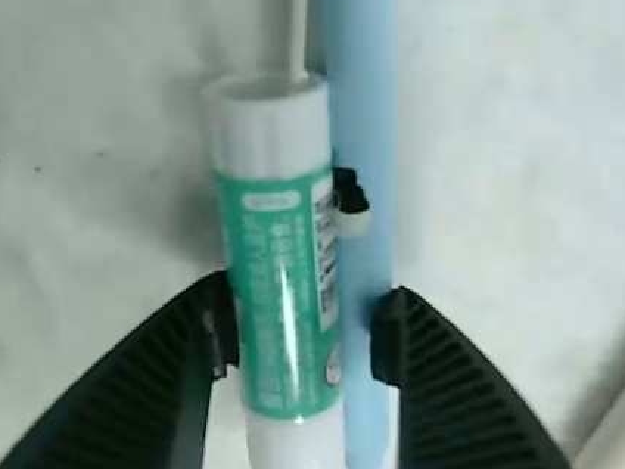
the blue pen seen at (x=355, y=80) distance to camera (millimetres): 124
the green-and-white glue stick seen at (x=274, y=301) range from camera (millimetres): 134
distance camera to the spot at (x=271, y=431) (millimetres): 149
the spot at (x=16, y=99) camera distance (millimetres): 130
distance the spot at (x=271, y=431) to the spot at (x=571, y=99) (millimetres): 93
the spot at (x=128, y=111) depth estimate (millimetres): 131
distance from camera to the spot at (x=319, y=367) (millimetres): 141
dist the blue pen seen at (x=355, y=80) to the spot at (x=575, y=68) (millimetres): 42
